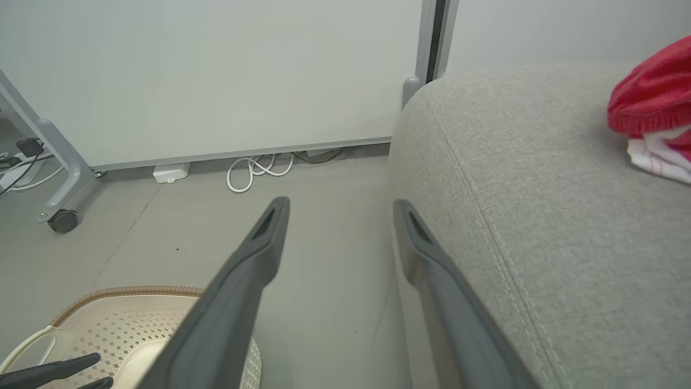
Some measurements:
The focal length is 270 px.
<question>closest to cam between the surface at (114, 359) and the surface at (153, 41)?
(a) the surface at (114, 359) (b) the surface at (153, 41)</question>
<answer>(a)</answer>
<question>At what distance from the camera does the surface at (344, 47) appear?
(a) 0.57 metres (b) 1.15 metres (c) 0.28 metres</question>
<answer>(a)</answer>
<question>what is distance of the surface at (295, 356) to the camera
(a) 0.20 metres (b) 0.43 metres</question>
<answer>(b)</answer>
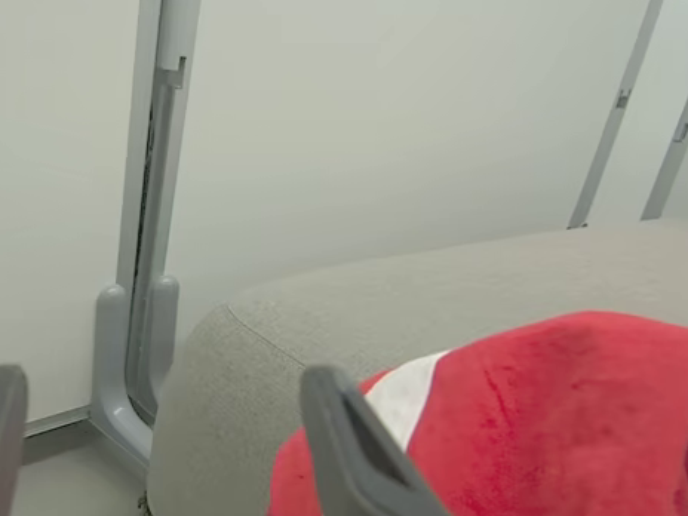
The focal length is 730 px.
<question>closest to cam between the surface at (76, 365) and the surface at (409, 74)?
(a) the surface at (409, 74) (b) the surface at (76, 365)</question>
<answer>(b)</answer>
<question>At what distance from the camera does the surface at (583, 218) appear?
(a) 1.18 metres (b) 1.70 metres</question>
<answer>(b)</answer>
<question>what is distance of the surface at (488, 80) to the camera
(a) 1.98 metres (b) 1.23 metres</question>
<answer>(b)</answer>
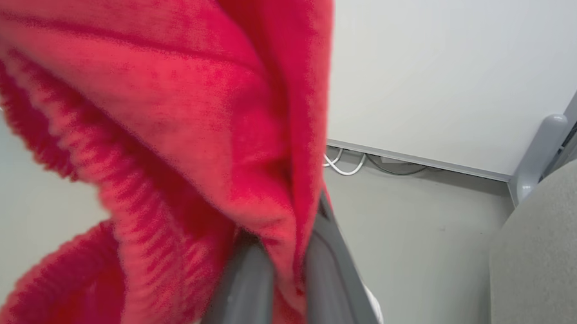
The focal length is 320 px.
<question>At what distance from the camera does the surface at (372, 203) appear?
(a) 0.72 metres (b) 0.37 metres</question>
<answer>(a)</answer>
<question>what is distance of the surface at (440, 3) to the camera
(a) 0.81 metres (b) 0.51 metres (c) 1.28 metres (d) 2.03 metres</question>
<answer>(b)</answer>
